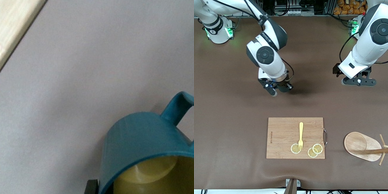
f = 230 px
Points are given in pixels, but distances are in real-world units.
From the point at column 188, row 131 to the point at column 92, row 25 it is 7 inches.
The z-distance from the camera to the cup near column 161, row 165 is 8 inches.
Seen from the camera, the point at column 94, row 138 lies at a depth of 12 inches.
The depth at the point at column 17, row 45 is 11 inches.
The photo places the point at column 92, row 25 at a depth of 10 inches.
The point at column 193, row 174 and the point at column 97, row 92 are 6 inches apart.
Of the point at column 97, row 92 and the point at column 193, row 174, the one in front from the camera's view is the point at column 193, row 174.
